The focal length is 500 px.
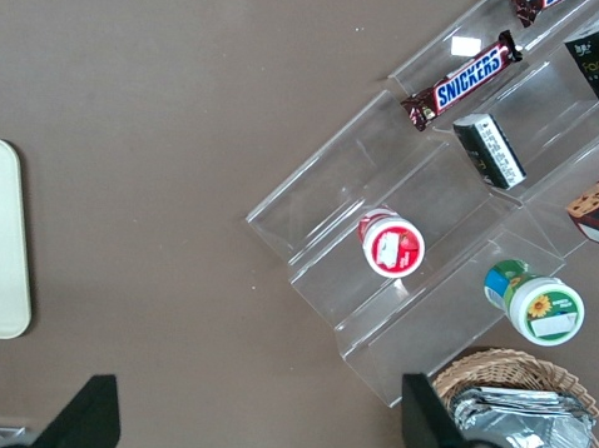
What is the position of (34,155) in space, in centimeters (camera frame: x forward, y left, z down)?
(60.8, 32.5, -8.4)

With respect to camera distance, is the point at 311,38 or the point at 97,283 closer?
the point at 311,38

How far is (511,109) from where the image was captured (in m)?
0.586

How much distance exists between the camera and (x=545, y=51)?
0.553 meters

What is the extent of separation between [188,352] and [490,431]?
38.2 cm

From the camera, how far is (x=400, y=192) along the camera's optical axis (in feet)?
1.973

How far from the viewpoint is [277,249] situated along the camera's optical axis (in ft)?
2.046

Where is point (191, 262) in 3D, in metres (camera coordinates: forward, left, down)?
(0.632, 0.138, 0.048)

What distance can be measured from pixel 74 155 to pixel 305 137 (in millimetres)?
284

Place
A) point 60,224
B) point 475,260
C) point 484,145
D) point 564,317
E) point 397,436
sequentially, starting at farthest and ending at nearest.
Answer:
1. point 397,436
2. point 60,224
3. point 475,260
4. point 484,145
5. point 564,317

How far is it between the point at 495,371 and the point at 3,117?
0.682m

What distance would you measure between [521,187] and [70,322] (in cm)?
56.5

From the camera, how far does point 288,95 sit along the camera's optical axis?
0.588 meters

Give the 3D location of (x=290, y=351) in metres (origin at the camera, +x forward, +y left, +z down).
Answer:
(0.656, 0.012, 0.166)

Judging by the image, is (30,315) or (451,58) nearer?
(451,58)

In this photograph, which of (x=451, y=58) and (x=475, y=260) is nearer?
(x=475, y=260)

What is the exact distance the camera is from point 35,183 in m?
0.615

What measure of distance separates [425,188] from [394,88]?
0.414 ft

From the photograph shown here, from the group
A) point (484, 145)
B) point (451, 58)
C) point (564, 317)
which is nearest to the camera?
point (564, 317)

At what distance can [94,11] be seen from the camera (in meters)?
0.572

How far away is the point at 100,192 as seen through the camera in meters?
0.617

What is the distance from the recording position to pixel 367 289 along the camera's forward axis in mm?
600

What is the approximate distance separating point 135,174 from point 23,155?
0.139m
